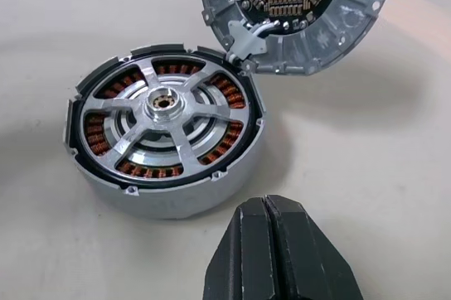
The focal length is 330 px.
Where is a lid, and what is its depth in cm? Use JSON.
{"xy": [278, 23], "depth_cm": 14.8}
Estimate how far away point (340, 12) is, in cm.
13.5
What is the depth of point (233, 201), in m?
0.152
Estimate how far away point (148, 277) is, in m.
0.133
